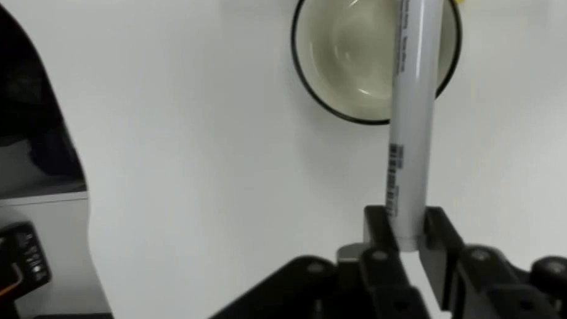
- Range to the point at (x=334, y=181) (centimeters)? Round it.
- around 37 centimeters
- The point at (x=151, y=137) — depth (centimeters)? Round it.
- around 41 centimeters
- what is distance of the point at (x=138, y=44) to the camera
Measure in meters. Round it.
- around 0.39 meters
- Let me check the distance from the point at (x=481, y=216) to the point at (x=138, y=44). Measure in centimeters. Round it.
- around 31 centimeters
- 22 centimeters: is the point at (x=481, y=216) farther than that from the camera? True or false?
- true
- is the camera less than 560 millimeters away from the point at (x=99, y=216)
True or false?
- true
